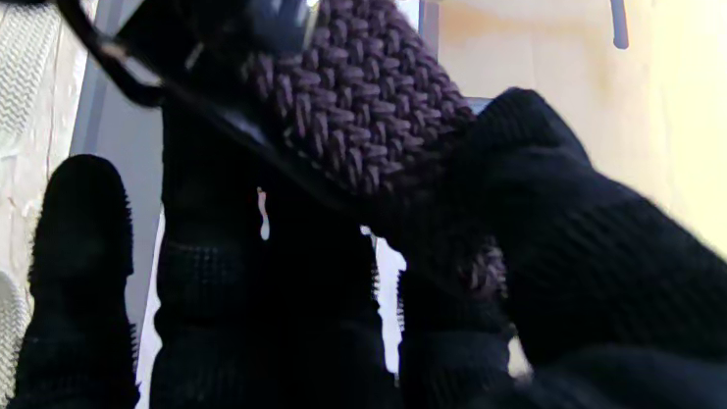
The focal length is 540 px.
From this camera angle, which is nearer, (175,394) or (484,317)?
(175,394)

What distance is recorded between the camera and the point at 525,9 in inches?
17.98

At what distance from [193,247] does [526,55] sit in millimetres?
409

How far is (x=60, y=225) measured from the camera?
101mm

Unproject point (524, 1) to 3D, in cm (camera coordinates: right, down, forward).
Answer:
(13.5, -17.3, 45.9)

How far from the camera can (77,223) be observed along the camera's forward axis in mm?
101

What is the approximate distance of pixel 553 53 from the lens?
45.0cm

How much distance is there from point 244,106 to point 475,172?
0.040 metres

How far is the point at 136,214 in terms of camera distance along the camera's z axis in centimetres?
41.0

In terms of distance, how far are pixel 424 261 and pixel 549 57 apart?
39.6 centimetres

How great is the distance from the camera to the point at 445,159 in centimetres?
9.6

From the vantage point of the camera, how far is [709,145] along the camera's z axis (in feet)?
1.452

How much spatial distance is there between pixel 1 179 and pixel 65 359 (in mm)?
310

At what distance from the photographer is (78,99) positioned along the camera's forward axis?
1.397 feet

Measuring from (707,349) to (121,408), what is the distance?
87mm

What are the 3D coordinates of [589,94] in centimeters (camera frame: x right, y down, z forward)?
(17.9, -8.9, 44.5)

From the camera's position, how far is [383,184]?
9.5 centimetres

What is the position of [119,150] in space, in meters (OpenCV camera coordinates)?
(-0.201, -0.044, 0.420)

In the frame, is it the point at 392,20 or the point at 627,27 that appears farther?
the point at 627,27

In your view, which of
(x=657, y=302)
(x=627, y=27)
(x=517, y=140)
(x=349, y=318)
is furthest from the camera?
(x=627, y=27)

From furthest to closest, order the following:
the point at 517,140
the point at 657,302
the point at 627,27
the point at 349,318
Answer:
the point at 627,27 > the point at 349,318 > the point at 517,140 > the point at 657,302

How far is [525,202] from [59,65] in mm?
436

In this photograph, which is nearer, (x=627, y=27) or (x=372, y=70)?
(x=372, y=70)
